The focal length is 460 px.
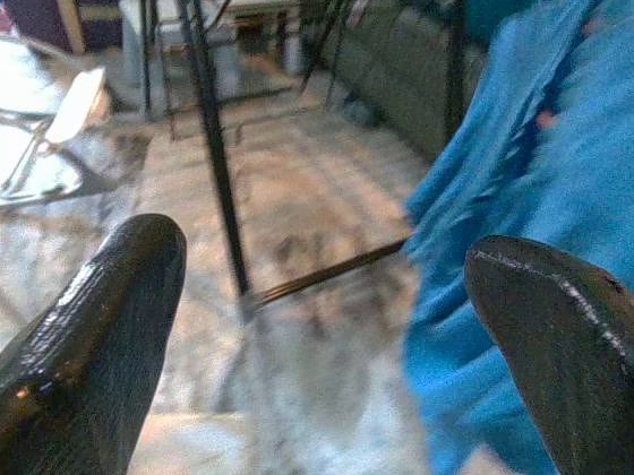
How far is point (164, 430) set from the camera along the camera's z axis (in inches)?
32.13

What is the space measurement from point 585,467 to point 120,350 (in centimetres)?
7.0

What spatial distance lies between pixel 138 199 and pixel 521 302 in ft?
3.928

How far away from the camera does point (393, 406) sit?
0.893m

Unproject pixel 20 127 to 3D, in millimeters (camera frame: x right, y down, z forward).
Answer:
(-637, -238, 970)

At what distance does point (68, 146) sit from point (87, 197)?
0.528ft

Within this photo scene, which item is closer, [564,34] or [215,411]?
[564,34]

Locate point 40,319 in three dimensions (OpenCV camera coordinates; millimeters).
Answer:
(-39, 12, 64)

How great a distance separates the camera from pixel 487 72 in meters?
0.481

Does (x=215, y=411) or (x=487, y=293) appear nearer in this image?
(x=487, y=293)

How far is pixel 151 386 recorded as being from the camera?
3.37 inches

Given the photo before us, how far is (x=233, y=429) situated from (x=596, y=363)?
851mm

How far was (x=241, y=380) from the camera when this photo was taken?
35.00 inches

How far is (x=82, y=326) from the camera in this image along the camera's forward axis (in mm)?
62

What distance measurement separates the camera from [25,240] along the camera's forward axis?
1046mm

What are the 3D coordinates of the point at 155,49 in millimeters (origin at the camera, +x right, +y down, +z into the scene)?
(-423, -495, 1186)

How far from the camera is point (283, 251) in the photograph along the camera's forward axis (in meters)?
1.115

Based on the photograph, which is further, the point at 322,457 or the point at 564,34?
the point at 322,457

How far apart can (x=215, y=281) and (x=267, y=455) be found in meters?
0.383

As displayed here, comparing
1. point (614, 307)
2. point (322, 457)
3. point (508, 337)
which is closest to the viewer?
point (614, 307)

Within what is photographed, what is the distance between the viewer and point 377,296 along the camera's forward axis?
105.6 centimetres

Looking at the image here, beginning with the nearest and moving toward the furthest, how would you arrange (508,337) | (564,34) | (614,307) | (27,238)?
(614,307), (508,337), (564,34), (27,238)

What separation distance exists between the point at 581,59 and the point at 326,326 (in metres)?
0.733
